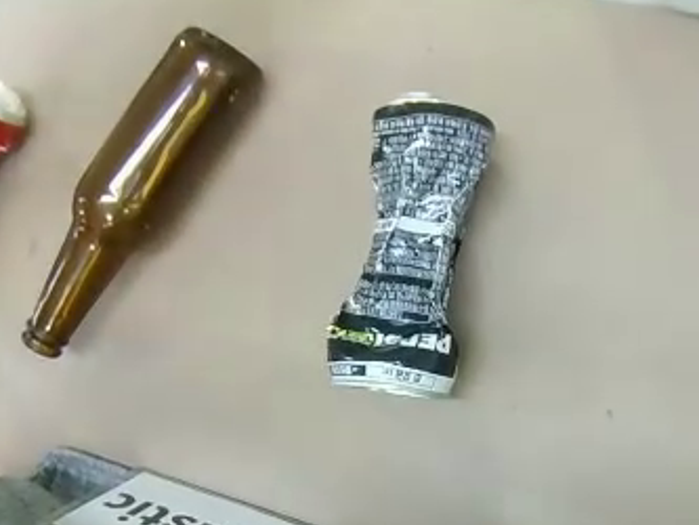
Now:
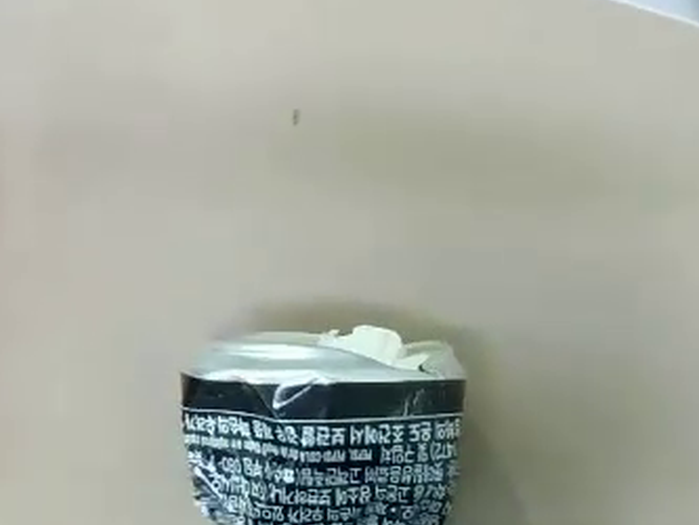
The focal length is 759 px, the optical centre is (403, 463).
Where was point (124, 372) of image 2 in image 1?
[344, 156]
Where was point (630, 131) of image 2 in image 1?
[591, 46]
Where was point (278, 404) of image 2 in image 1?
[411, 117]
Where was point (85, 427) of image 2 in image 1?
[319, 182]
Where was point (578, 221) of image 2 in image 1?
[564, 85]
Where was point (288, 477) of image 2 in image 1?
[415, 143]
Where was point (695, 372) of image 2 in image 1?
[627, 151]
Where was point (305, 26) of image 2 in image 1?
[440, 9]
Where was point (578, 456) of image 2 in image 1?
[565, 191]
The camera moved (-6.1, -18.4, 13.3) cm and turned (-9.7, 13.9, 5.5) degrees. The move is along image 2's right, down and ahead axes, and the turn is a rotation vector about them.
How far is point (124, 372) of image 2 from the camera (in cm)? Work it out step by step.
Same point in image 1: (344, 156)
Lens distortion: too large to triangulate
Depth: about 18.0 cm
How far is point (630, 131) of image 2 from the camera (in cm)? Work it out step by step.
Same point in image 1: (591, 46)
Lens distortion: too large to triangulate
Depth: about 16.5 cm
